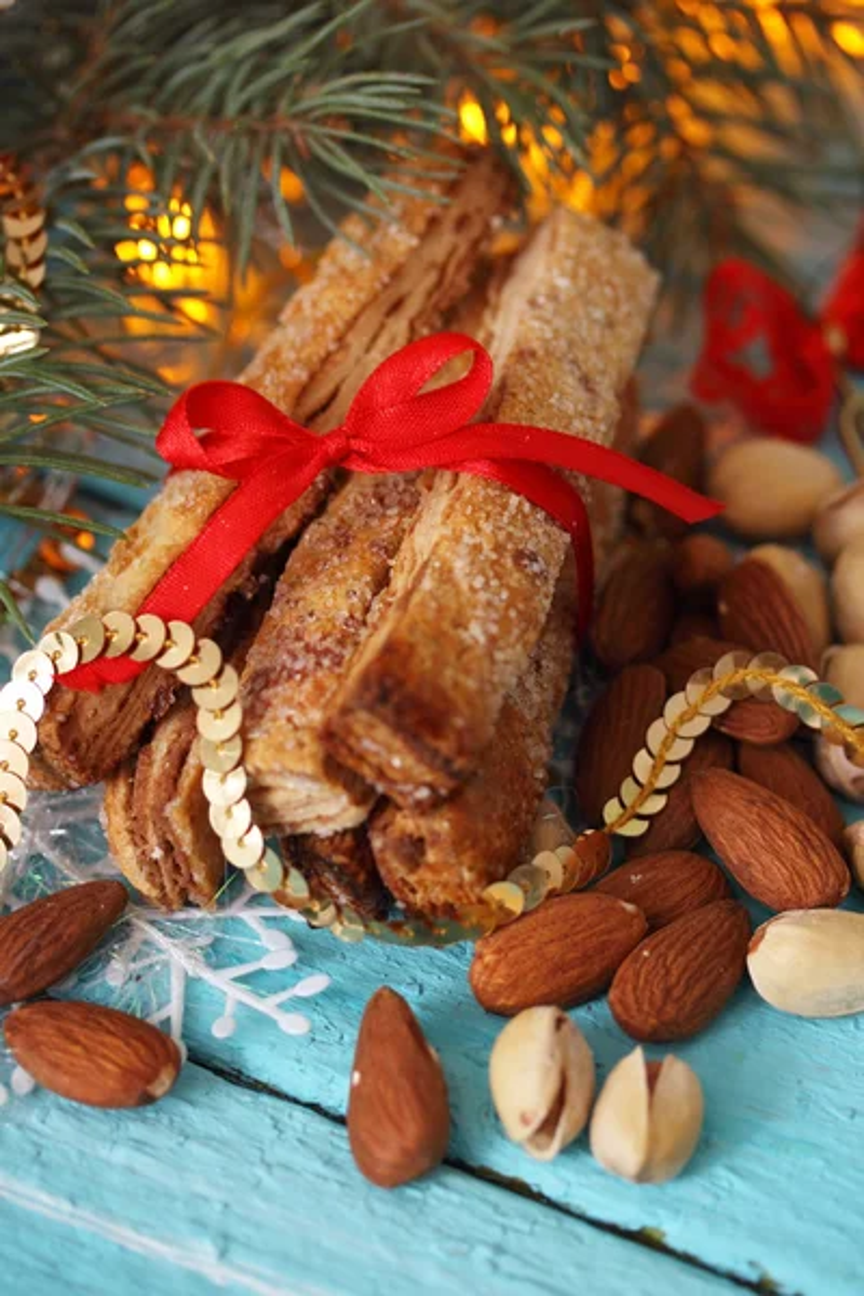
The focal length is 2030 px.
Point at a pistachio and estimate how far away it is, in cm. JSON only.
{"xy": [543, 1081], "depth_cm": 23.6}
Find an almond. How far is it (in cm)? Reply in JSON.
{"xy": [396, 1096], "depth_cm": 23.6}
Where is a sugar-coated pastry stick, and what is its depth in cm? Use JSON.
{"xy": [189, 500], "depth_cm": 27.1}
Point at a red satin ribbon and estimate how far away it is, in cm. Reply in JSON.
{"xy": [368, 443], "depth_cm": 26.9}
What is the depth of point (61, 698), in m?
0.254
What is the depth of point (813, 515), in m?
0.334
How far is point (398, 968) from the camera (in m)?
0.264
